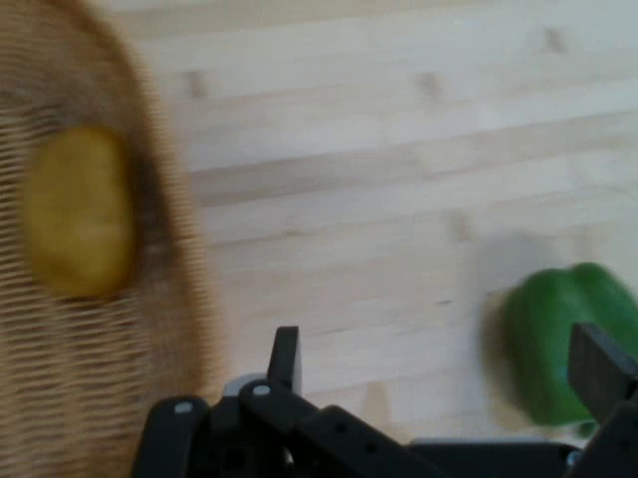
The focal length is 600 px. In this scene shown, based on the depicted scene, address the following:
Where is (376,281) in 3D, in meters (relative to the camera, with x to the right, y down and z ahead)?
(0.033, 0.025, 0.351)

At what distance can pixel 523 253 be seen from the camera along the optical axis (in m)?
0.363

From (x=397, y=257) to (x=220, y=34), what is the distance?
0.187 meters

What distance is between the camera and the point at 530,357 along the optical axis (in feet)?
1.024

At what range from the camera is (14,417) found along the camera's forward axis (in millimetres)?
311

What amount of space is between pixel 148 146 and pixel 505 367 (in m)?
0.228

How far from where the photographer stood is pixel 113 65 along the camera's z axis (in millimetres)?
324

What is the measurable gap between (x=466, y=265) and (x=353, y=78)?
0.142 meters

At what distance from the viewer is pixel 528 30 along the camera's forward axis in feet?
1.366

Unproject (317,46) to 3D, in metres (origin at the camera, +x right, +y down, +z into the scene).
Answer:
(-0.001, -0.127, 0.399)

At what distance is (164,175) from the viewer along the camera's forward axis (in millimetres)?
289

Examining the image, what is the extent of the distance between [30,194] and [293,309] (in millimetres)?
149

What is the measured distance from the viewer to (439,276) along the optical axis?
0.355 m

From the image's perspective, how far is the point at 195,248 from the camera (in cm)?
28.1
